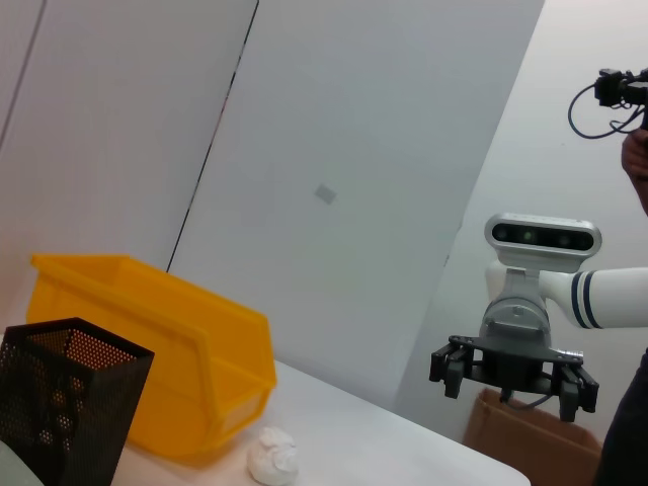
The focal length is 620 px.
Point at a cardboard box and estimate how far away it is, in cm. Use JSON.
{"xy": [536, 439], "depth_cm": 225.7}
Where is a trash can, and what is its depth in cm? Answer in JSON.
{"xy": [99, 410], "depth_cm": 39.6}
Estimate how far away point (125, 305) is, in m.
0.517
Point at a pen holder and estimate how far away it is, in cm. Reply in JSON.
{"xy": [66, 405], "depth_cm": 38.0}
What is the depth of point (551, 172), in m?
2.326
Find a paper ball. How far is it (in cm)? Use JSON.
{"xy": [272, 456], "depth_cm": 54.4}
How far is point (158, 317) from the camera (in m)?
0.508
